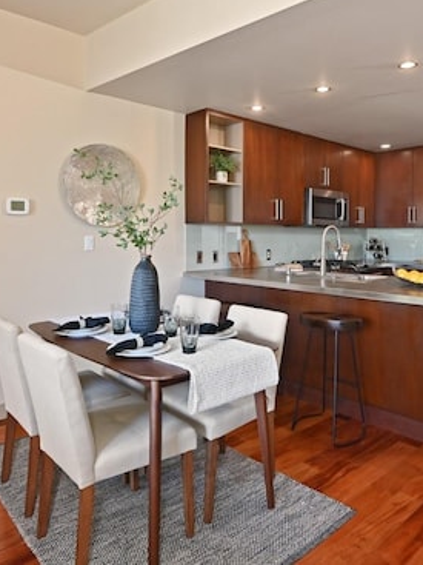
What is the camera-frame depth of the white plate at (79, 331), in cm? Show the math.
Edges: (56, 334), (109, 327)
True span across the line of sight: about 26.4 cm
Span in the image = sqrt((109 - 56)^2 + (334 - 327)^2) = 53 px
Focal length: about 460 px
Distance from the camera = focal length * true span / span in the image = 460 * 26.4 / 53 = 229.1 cm
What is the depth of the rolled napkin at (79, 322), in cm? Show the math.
Edges: (59, 325), (109, 320)
True span across the line of sight: about 26.7 cm
Span in the image = sqrt((109 - 59)^2 + (325 - 320)^2) = 50 px
Distance from the camera = focal length * true span / span in the image = 460 * 26.7 / 50 = 245.6 cm
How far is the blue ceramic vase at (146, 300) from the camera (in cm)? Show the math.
Edges: (144, 255), (144, 334)
True span across the line of sight: about 39.3 cm
Span in the image = 334 - 255 = 79 px
Distance from the camera = focal length * true span / span in the image = 460 * 39.3 / 79 = 228.8 cm
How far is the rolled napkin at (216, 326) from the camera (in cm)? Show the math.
Edges: (199, 330), (233, 324)
True span across the line of sight: about 17.8 cm
Span in the image = sqrt((233 - 199)^2 + (330 - 324)^2) = 35 px
Distance from the camera = focal length * true span / span in the image = 460 * 17.8 / 35 = 233.9 cm
